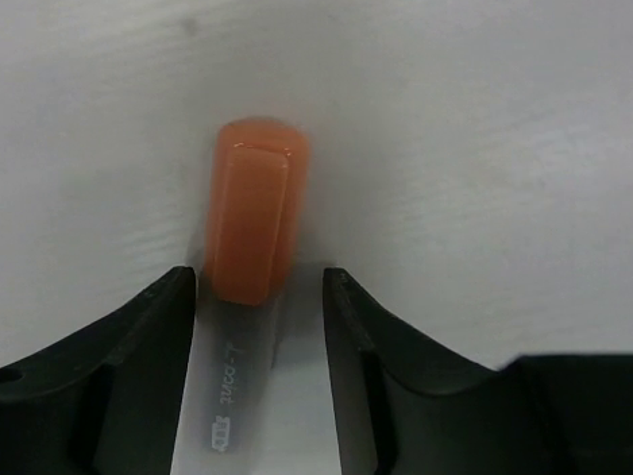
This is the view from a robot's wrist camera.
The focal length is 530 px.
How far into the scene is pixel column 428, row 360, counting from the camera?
8.1 centimetres

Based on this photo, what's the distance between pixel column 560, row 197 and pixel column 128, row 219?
11.9 centimetres

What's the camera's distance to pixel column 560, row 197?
14.5 centimetres

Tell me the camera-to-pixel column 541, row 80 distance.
13.4 centimetres

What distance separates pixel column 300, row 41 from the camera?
13.1 centimetres

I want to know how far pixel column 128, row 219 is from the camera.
14.8 centimetres

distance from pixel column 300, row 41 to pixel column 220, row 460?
12.7 centimetres

